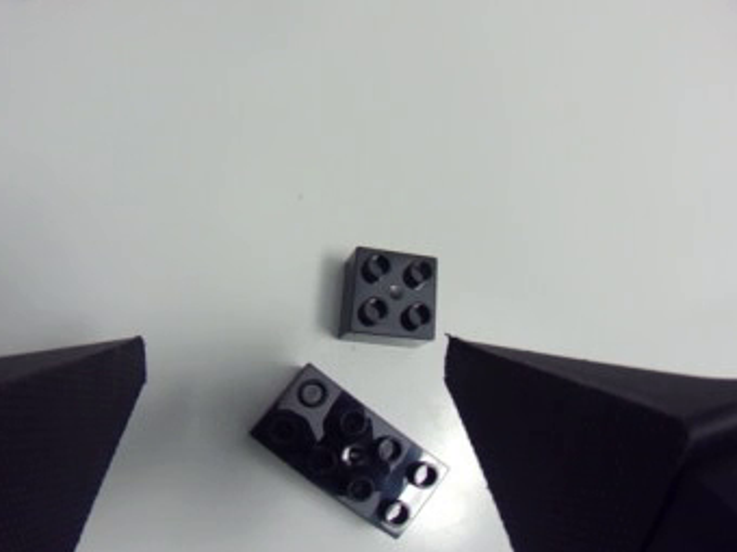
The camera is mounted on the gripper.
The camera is 18cm above the table.
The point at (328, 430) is 2cm above the table.
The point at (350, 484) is 2cm above the table.
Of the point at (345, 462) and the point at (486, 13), the point at (486, 13) is lower.
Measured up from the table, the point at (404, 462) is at 2cm.
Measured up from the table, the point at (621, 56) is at 0cm.
